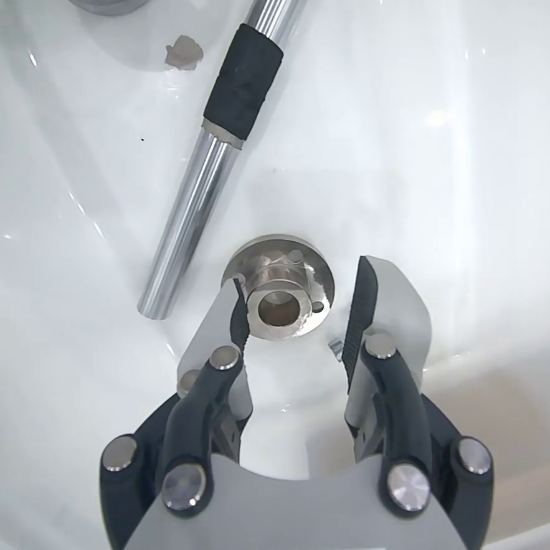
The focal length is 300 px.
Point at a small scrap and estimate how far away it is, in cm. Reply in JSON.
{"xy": [185, 53], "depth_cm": 11.5}
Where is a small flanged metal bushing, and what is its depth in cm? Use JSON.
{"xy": [278, 301], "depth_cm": 14.3}
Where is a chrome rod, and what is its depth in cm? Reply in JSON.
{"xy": [212, 144], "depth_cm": 11.8}
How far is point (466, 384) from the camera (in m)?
0.181
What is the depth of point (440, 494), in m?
0.064
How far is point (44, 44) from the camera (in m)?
0.109
